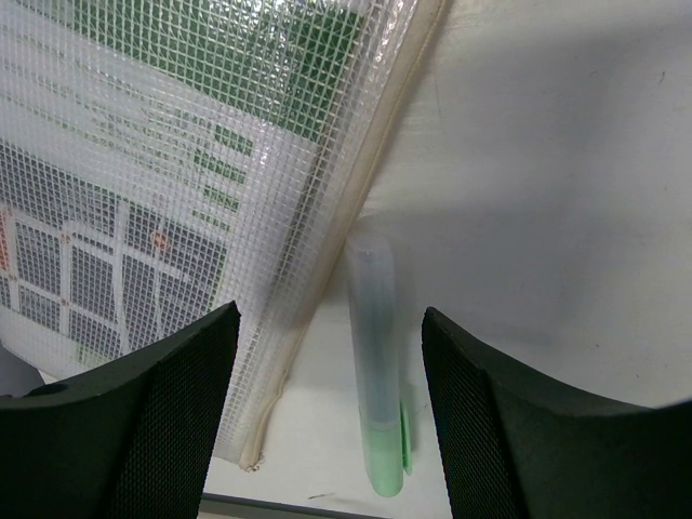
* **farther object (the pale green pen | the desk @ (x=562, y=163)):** pale green pen
